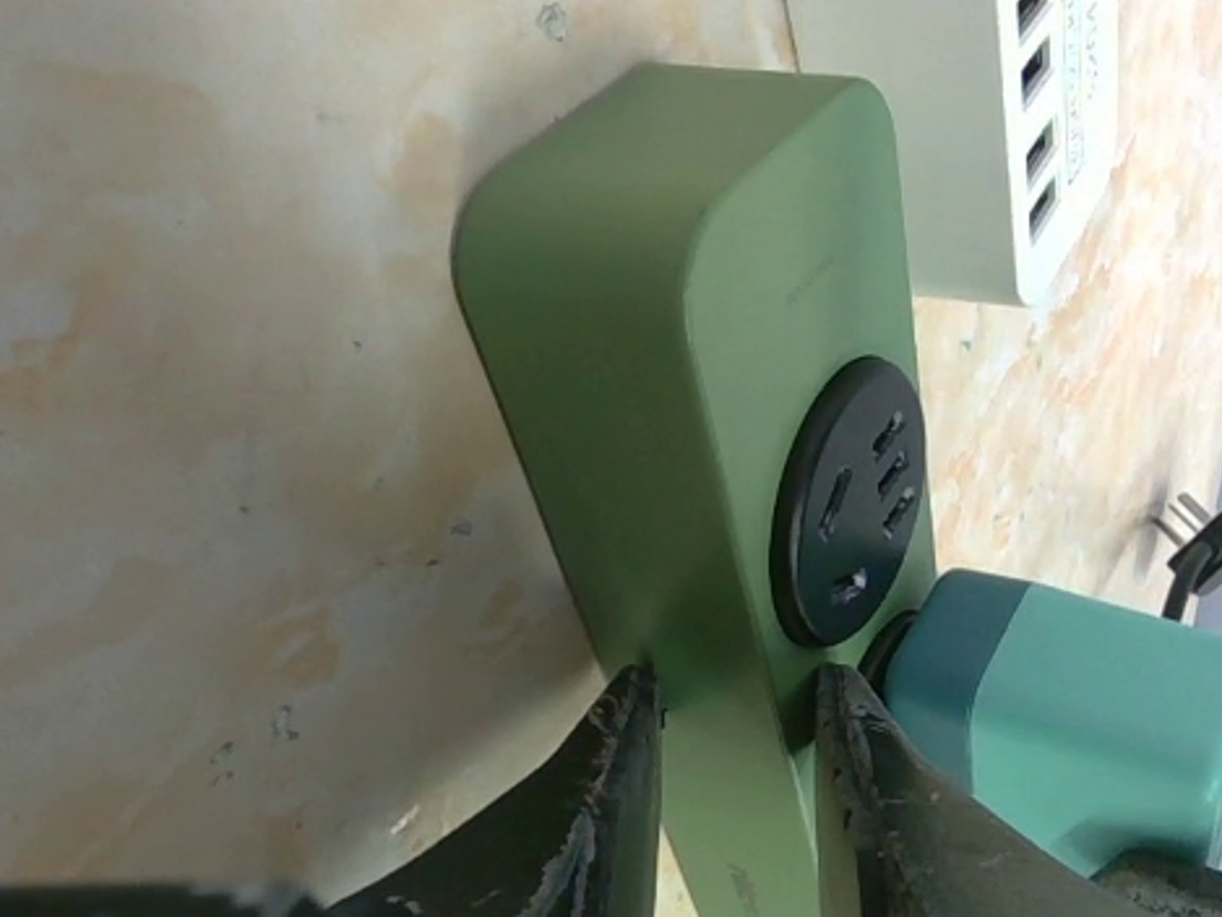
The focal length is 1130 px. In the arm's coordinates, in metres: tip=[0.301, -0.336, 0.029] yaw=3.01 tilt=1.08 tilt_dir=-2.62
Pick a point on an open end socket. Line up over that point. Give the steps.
Open end socket: pixel (858, 498)
Spot straight below the gripper: (734, 690)
Offset right in the image ≈ 0.004 m
Offset up in the image ≈ 0.028 m
Image right, in the arm's axes = (cos(yaw), sin(yaw)) = (cos(3.01), sin(3.01)) = (-0.991, 0.131)
Image up, in the arm's axes = (-sin(yaw), cos(yaw)) = (-0.131, -0.991)
Move = offset right × image right + offset up × image up = 0.004 × (-0.991, 0.131) + 0.028 × (-0.131, -0.991) = (-0.008, -0.027) m
New position = tip + move = (0.301, -0.336) + (-0.008, -0.027) = (0.293, -0.363) m
Distance to move = √((-0.008)² + (-0.027)²) = 0.028 m
Lined up before the move (within 0.02 m)? 0.028 ≥ 0.02, so no
